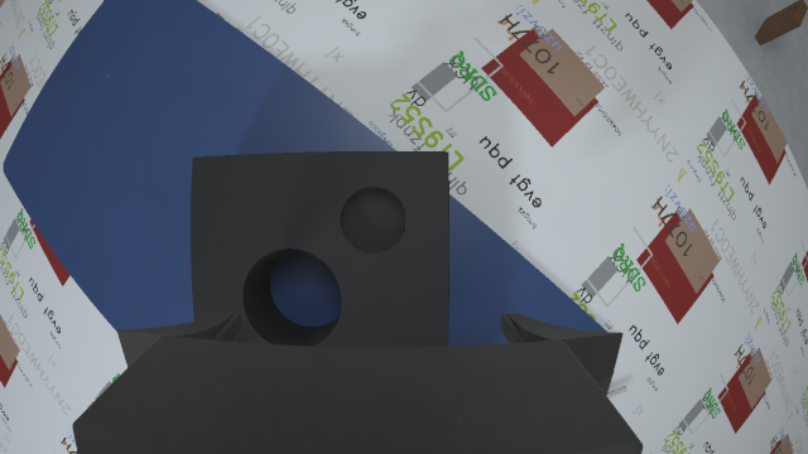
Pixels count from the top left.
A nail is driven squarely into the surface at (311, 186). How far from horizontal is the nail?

~90 degrees

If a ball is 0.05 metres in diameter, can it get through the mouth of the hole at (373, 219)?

no

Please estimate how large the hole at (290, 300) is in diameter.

~0.05 metres

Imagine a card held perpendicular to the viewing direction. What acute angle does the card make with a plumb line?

~88 degrees

